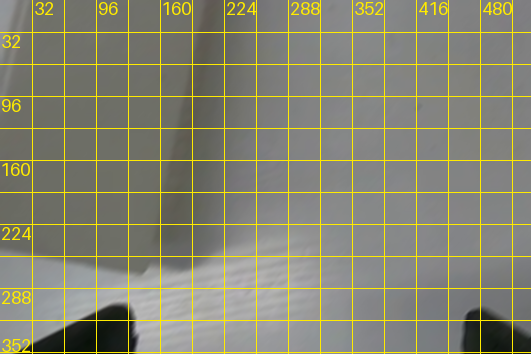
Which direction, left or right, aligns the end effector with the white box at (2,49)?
Left, judging by the image.

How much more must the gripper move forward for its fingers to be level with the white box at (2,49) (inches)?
3.9 in forward.

